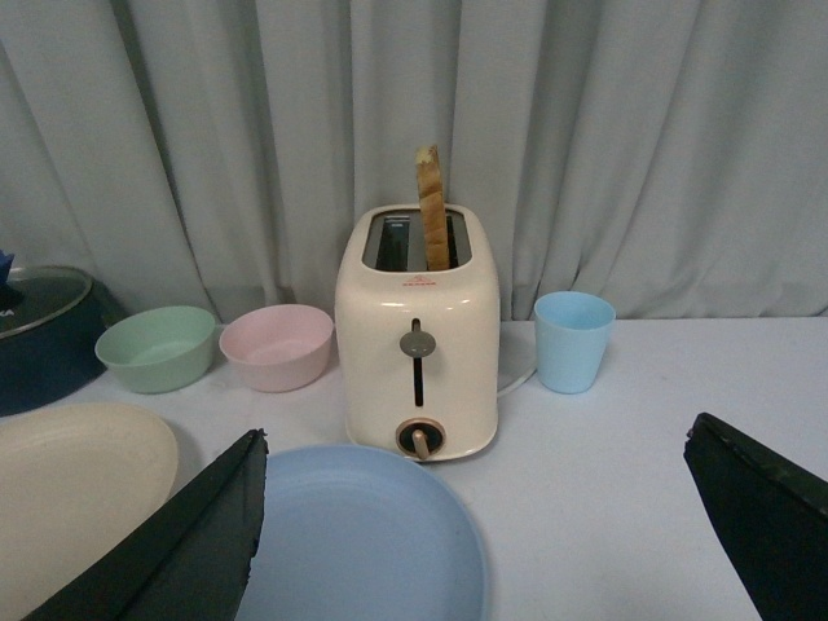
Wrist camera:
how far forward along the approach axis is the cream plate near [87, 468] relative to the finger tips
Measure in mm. approximately 232 mm
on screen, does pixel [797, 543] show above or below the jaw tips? below
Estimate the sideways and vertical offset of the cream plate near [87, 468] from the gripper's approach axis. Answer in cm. left by 28.5 cm, down by 25.8 cm
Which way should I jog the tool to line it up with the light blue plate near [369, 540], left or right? left
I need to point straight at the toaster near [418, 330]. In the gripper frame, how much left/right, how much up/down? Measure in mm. left by 6 mm, down by 118 mm
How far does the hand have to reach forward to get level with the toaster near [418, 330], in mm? approximately 229 mm
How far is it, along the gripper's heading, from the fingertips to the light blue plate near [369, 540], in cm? approximately 16.3 cm
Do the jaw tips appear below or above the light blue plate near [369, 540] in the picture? above
